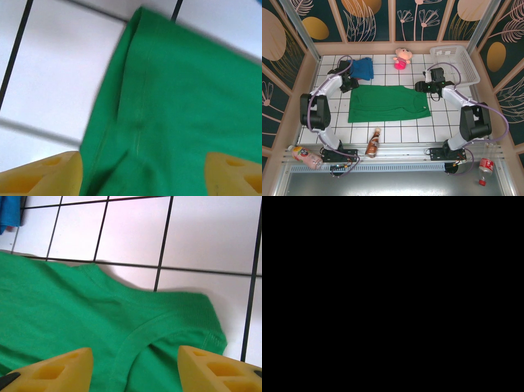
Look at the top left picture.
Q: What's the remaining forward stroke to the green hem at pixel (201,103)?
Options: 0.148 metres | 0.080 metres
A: 0.080 metres
